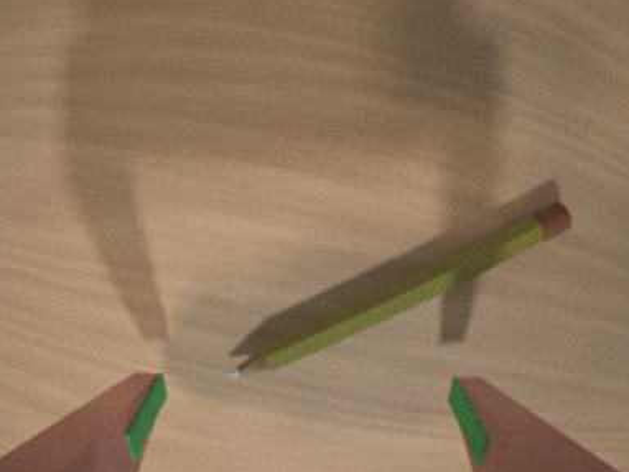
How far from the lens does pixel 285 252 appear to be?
0.386 ft

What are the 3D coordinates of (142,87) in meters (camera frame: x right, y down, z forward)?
(-0.049, -0.044, 0.107)

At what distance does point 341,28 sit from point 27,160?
10.5cm

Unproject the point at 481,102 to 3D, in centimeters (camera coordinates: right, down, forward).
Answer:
(4.8, -4.0, 11.0)

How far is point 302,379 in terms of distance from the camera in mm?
126

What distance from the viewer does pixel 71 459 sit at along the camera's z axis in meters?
0.060

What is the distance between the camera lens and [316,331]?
0.114 meters

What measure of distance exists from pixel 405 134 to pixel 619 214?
0.271 ft

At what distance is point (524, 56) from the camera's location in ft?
0.350

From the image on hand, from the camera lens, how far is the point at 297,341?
0.114 meters

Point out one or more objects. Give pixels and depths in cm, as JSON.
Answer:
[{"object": "pencil", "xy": [409, 291], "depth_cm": 11.1}]

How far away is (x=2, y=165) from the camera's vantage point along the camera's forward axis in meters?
0.110

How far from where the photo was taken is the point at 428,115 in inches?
4.35
